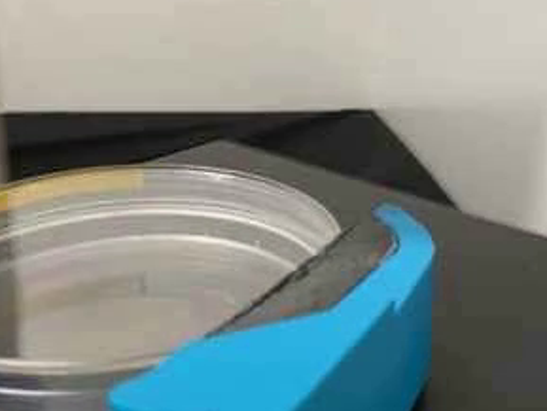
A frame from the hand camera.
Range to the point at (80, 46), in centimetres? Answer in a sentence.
The z-distance from the camera to the point at (80, 46) is 86.2 centimetres.
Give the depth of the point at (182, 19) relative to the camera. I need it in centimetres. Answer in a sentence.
Seen from the camera, the point at (182, 19) lies at a depth of 86.9 centimetres.
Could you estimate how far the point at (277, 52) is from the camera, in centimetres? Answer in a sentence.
The point at (277, 52) sits 88.8 centimetres from the camera.
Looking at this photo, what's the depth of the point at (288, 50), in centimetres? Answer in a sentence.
The point at (288, 50) sits 89.0 centimetres from the camera.
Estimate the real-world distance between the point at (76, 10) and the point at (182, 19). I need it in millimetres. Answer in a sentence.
Measured in 3D, the distance from the point at (76, 10) to the point at (182, 19) is 100 millimetres.
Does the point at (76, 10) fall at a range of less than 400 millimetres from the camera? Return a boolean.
False
